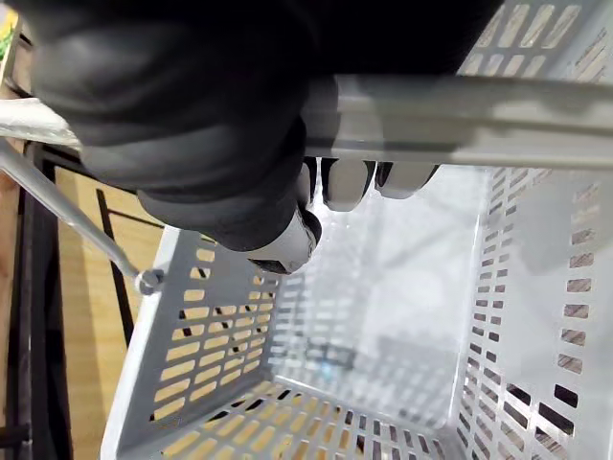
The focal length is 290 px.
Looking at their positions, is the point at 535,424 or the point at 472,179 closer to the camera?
the point at 535,424

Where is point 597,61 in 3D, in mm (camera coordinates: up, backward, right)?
(98, -152, 163)

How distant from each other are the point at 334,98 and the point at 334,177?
33 millimetres

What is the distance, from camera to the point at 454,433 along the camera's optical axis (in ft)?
0.831

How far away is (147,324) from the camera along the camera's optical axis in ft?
0.607

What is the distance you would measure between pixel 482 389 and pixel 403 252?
13.2 cm

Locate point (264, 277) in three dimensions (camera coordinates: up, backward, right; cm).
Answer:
(-3.7, -29.4, -3.4)

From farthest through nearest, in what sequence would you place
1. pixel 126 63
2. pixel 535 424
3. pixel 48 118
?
pixel 535 424 → pixel 48 118 → pixel 126 63

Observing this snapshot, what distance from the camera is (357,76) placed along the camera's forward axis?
0.199ft

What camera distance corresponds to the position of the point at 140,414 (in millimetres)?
188

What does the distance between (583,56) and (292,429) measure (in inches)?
12.76

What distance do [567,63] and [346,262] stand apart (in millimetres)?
223

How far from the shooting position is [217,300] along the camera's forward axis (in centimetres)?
24.0

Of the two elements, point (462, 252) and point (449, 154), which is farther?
point (462, 252)

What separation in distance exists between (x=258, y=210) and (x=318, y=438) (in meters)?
0.243

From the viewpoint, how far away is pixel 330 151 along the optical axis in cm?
7.1

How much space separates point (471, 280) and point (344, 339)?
0.454ft

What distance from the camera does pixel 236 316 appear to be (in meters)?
0.259

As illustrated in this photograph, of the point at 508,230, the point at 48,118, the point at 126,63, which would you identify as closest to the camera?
the point at 126,63

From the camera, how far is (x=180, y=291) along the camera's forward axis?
0.653 ft

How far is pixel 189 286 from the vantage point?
205 mm

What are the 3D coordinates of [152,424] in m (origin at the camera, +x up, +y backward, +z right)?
(-0.126, -0.199, -0.101)

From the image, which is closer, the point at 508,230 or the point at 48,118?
the point at 48,118
